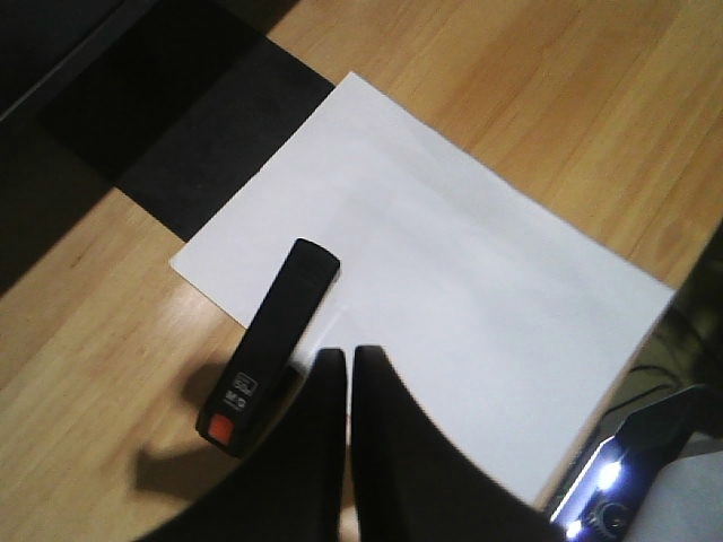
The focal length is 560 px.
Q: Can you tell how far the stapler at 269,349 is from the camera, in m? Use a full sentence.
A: From the lens, the stapler at 269,349 is about 0.340 meters away.
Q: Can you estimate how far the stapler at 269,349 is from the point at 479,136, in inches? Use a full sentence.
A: The actual distance between the point at 479,136 and the stapler at 269,349 is close to 9.7 inches.
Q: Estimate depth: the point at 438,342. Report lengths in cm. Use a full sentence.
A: In this image, the depth of the point at 438,342 is roughly 40.3 centimeters.
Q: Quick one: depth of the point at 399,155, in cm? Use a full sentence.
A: The camera is separated from the point at 399,155 by 45.3 centimeters.
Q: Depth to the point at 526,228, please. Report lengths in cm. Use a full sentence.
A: From the lens, the point at 526,228 is about 43.1 centimeters away.
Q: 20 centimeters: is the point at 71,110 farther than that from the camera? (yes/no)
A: yes
